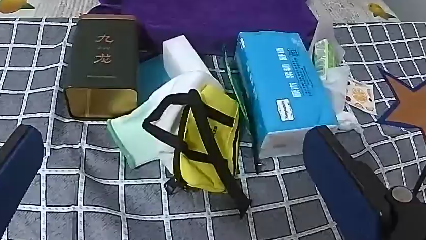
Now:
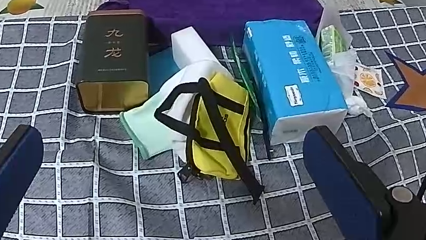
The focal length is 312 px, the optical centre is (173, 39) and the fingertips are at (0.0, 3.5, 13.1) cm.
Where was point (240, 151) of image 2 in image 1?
[228, 164]
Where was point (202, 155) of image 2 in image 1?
[190, 167]
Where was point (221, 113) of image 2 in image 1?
[210, 125]
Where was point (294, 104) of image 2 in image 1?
[284, 119]
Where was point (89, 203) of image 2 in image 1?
[73, 211]
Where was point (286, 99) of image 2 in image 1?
[277, 114]
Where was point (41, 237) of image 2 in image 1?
out of view
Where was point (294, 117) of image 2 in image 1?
[284, 132]
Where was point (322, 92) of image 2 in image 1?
[314, 107]
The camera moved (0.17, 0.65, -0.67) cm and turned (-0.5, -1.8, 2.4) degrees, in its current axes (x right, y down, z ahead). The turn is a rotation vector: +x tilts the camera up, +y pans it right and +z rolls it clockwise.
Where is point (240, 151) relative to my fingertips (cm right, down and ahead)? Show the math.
Same point in image 1: (228, 164)
Lens distortion: too large to triangulate
Depth ≈ 30.6 cm
Right of the camera ≈ 7.0 cm
Down from the camera ≈ 11.7 cm
Offset = (right, down, depth) − fingertips = (7.0, 11.7, 30.6) − (0.0, 3.5, 13.1) = (7.0, 8.2, 17.5) cm
Between the fingers? no
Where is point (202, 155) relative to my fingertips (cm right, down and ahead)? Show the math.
Same point in image 1: (190, 167)
Lens distortion: small
With the camera's turn undone = (190, 167) rotated by (0.5, 1.8, -2.4) degrees = (205, 163)
Disparity in y = 163 − 155 = 8 px, too small to triangulate
Depth ≈ 28.0 cm
Right of the camera ≈ 2.7 cm
Down from the camera ≈ 11.0 cm
Offset = (right, down, depth) − fingertips = (2.7, 11.0, 28.0) − (0.0, 3.5, 13.1) = (2.7, 7.5, 14.9) cm
Between the fingers? no
